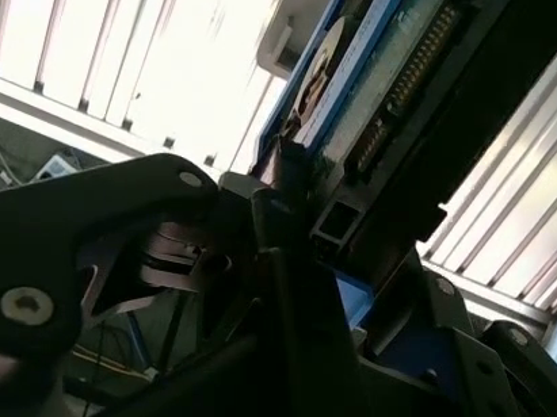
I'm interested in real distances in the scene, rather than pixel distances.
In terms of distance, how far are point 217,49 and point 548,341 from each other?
0.45 m

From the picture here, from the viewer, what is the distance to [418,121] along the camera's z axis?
0.354 feet

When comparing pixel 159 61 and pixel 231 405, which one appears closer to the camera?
pixel 231 405

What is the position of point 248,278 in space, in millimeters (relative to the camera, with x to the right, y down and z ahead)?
(-5, 13, 100)

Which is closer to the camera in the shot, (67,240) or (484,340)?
(67,240)

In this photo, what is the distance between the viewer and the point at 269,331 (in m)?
0.08

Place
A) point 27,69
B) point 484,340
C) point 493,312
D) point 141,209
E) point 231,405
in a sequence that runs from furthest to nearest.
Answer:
point 493,312 > point 27,69 > point 484,340 > point 141,209 > point 231,405

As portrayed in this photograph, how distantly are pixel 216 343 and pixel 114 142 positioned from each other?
0.43 m

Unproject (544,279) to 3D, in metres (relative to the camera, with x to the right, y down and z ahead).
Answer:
(0.281, 0.075, 0.554)

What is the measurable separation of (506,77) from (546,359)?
6.1 cm

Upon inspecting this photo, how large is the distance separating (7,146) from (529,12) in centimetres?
152.1

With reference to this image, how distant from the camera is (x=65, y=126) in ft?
1.62

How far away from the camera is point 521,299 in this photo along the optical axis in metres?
0.57

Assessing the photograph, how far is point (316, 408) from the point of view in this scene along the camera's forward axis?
0.07m

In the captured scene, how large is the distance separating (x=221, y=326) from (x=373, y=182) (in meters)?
0.04

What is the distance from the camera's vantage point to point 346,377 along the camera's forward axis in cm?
7.6

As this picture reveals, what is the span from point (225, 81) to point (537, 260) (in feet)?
1.18

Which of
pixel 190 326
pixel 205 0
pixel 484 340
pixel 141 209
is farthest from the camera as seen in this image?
pixel 190 326

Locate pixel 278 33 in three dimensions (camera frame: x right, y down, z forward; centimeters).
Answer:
(0.0, -14.2, 44.2)

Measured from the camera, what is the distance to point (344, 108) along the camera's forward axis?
0.14m

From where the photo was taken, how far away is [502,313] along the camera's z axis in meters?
0.57

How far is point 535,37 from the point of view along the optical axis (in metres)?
0.10

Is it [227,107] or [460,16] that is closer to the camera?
[460,16]
